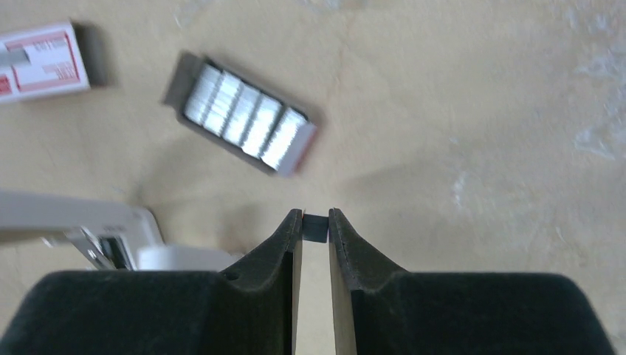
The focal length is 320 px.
Projected onto the approach axis, the distance from the fingertips to the red-and-white box located at (x=49, y=74) comes to 3.4 in.
From the hand's current position, the red-and-white box located at (x=49, y=74) is to the left.
